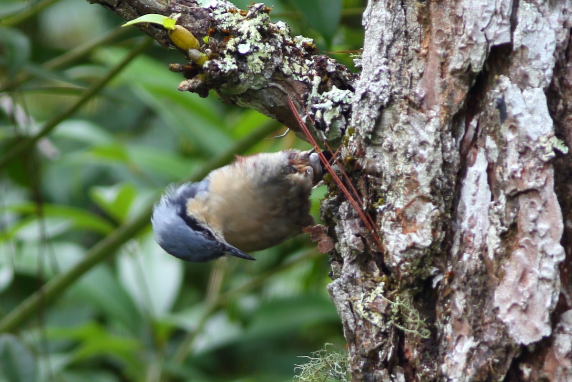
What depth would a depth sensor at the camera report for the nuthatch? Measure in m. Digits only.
0.528

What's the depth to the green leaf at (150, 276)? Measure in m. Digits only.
0.671

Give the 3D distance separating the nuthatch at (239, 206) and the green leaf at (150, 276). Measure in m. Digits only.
0.167

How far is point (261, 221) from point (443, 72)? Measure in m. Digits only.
0.179

